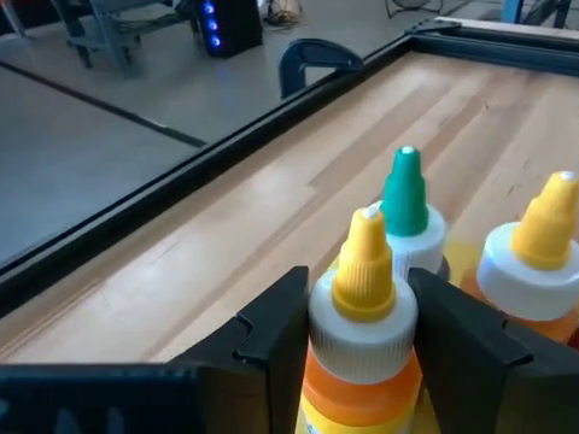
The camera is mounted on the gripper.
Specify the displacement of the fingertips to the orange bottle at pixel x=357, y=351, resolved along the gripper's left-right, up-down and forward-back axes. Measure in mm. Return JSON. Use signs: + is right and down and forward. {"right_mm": -4, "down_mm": 1, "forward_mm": -25}
